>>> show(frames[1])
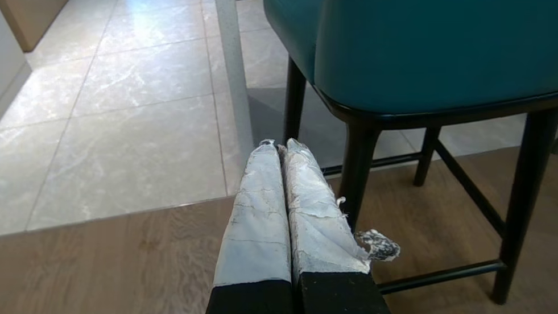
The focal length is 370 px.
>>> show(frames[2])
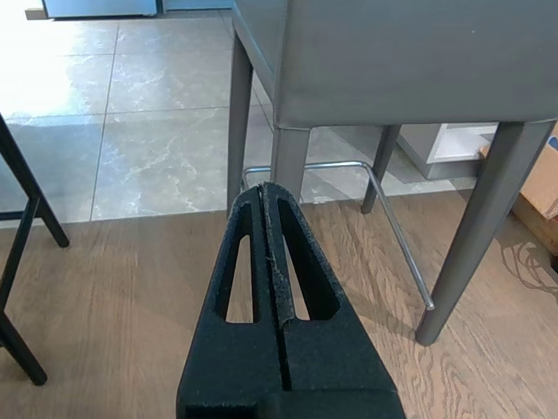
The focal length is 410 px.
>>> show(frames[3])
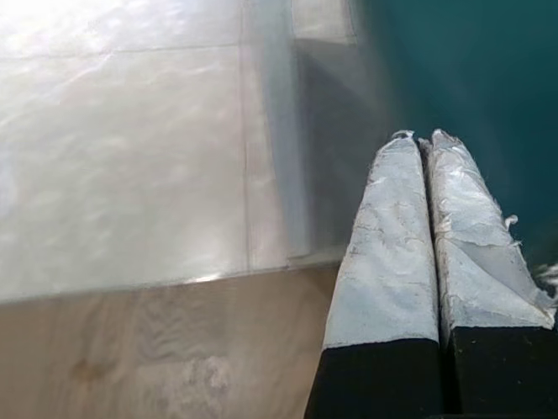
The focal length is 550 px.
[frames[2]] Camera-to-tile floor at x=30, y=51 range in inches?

73.5

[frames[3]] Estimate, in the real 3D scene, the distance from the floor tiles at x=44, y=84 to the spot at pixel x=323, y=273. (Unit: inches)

29.5

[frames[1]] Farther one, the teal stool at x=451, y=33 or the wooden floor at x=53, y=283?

wooden floor

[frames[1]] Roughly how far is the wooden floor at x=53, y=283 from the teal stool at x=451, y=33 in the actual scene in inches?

39.8

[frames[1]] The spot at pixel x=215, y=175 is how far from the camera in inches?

45.7

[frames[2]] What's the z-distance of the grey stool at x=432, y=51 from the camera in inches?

18.7

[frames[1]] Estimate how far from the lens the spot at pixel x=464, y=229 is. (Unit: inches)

38.6

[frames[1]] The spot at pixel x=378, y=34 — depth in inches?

14.2

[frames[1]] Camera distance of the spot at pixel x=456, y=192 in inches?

42.3

